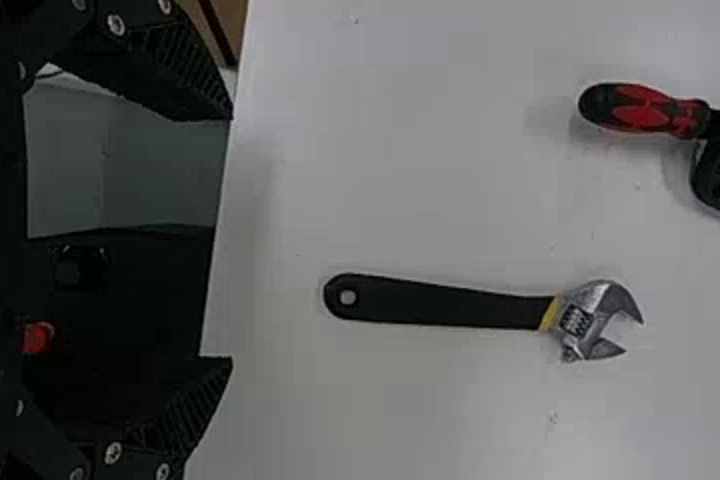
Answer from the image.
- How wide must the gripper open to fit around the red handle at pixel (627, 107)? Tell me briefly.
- About 0.022 m.
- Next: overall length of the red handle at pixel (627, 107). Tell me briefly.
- It comes to about 0.076 m.
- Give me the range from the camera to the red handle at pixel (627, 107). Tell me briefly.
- The red handle at pixel (627, 107) sits about 0.231 m away.
